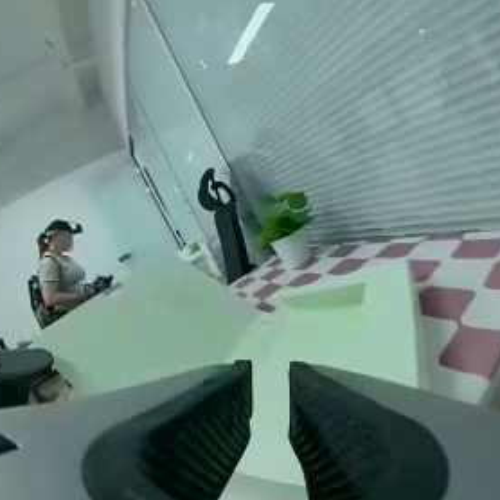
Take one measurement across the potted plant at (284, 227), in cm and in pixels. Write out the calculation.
Actual span: about 19.9 cm
Edge pixels: (283, 263), (286, 193)
Span in the image = sqrt((286 - 283)^2 + (263 - 193)^2) = 70 px
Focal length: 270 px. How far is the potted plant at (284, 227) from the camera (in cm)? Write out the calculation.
Depth = focal length * actual span / span in the image = 270 * 19.9 / 70 = 76.8 cm
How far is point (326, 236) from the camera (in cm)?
87.2
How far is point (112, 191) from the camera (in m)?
3.720
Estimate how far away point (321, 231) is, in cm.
87.6
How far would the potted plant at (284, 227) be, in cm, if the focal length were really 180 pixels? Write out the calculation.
Depth = focal length * actual span / span in the image = 180 * 19.9 / 70 = 51.2 cm
